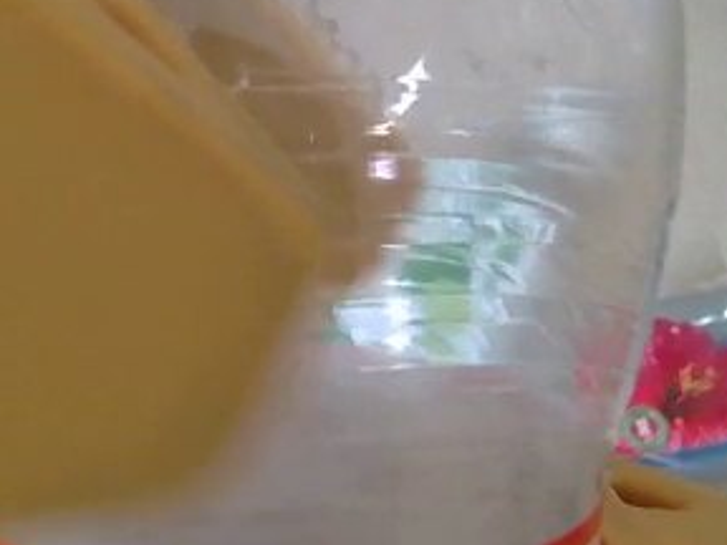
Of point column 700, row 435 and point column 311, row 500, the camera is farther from point column 700, row 435.
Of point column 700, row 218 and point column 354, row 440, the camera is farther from point column 700, row 218.
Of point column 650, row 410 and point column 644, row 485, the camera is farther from point column 650, row 410.
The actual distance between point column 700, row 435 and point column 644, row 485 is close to 238 mm.
